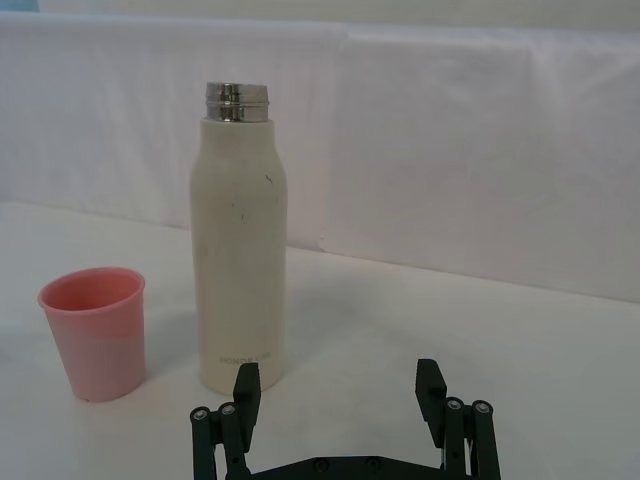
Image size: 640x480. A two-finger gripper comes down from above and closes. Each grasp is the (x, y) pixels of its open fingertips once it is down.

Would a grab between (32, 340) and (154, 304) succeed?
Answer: Yes

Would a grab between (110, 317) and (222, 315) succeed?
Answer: No

